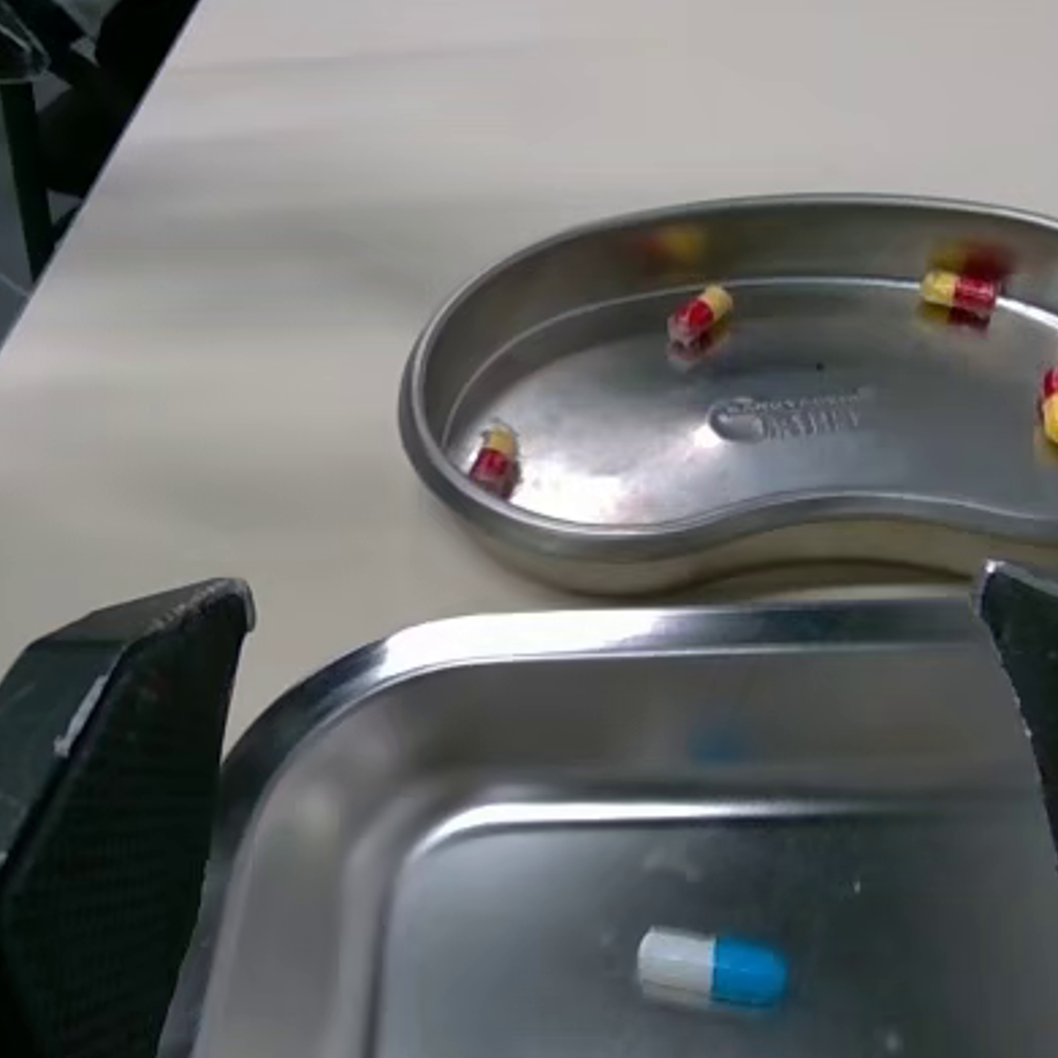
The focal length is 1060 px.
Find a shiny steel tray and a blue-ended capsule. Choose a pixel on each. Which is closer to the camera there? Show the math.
Shiny steel tray: at (858, 427), depth ≈ 24.9 cm
Blue-ended capsule: at (684, 967), depth ≈ 16.5 cm
Depths: 16.5 < 24.9
Closer to the camera: blue-ended capsule
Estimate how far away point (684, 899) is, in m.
0.17
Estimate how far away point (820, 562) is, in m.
0.21
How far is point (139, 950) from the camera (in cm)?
7.2
